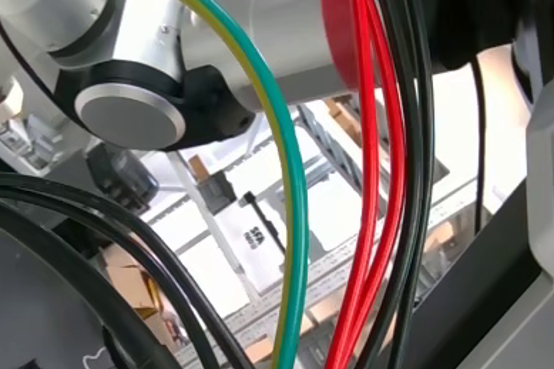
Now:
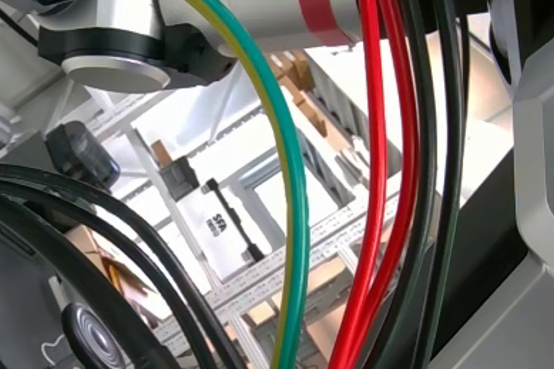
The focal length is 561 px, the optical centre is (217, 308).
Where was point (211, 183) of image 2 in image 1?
[248, 196]
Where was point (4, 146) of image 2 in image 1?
[47, 164]
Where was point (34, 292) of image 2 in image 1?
[76, 306]
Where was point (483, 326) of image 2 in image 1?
[500, 340]
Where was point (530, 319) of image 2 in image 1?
[543, 333]
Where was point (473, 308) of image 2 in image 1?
[491, 323]
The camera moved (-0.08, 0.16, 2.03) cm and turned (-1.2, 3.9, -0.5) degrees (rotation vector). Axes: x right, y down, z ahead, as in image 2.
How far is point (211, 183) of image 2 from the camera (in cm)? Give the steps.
Same point in image 1: (248, 196)
Lens distortion: small
With the camera's turn undone = (248, 196) rotated by (1.2, -3.9, 0.5) degrees = (211, 184)
Parallax in y = 184 - 183 = 1 px, too small to triangulate
Depth by eye ~ 391.6 cm
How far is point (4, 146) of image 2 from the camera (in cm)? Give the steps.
Same point in image 1: (47, 164)
Lens distortion: small
With the camera's turn undone = (47, 164) rotated by (1.2, -3.9, 0.5) degrees = (5, 146)
Parallax in x = 5 - 4 = 1 px, too small to triangulate
Depth by eye ~ 280.9 cm
